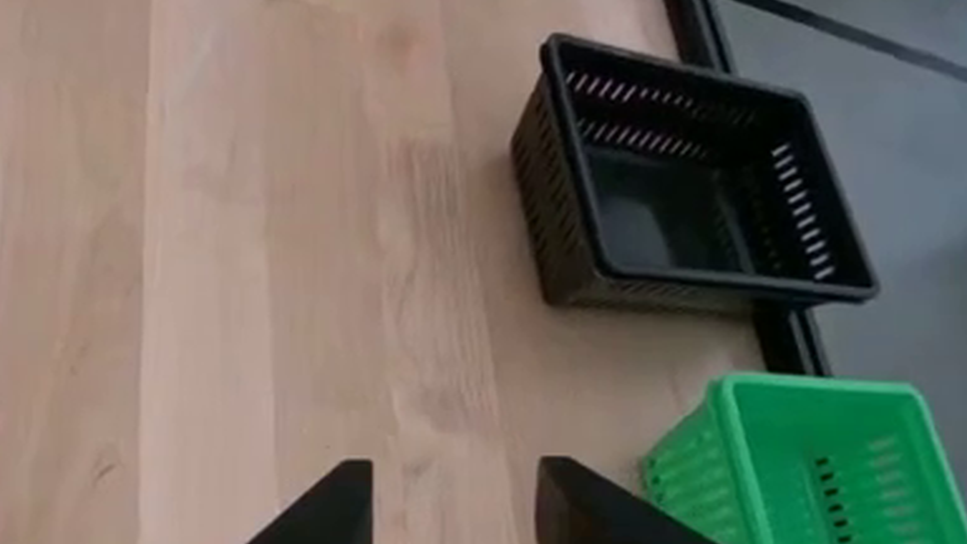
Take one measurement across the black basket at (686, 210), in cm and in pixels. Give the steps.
Physical size: about 15.8 cm
Opposite edges: (513, 168), (838, 181)
Size in pixels = sqrt((838 - 513)^2 + (181 - 168)^2) = 325 px
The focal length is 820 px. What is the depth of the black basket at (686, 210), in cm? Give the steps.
Depth = focal length * physical size / size in pixels = 820 * 15.8 / 325 = 39.9 cm
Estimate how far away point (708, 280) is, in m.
0.319
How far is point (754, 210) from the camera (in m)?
0.413
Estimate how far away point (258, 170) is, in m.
0.327
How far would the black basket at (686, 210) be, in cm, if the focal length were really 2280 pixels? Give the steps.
Depth = focal length * physical size / size in pixels = 2280 * 15.8 / 325 = 110.8 cm
